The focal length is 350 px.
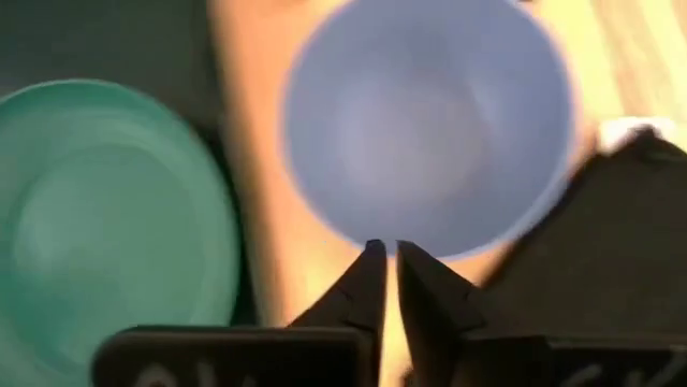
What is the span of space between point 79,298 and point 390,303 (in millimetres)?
241

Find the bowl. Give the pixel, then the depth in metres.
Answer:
(423, 118), 0.247 metres

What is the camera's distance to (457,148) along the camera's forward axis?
0.238 m

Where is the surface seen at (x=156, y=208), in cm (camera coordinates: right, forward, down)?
(-14.9, 27.0, 0.8)

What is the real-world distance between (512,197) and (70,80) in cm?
31.7

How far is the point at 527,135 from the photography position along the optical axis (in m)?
0.192

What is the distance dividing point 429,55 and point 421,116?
0.134 feet

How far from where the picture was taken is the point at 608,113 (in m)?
0.245

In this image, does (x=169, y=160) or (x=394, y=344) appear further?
(x=169, y=160)

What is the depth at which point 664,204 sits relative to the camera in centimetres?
21.9

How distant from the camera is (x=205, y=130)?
0.266 metres

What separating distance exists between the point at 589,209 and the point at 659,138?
0.211 ft

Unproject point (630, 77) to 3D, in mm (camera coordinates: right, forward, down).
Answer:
(203, 246, -85)

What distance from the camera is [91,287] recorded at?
0.883ft

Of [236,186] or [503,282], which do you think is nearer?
[503,282]

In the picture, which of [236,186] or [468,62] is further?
[236,186]

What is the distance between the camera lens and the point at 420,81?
241 millimetres

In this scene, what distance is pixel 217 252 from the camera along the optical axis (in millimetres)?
261
